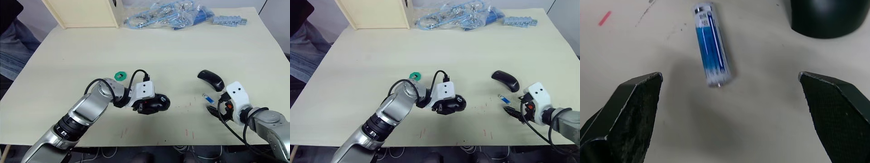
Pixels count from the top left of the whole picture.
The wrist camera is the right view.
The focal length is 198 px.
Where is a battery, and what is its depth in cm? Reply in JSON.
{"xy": [712, 43], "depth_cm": 11.7}
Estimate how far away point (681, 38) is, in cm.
12.1
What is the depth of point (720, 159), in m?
0.10
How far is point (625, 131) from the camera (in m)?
0.06
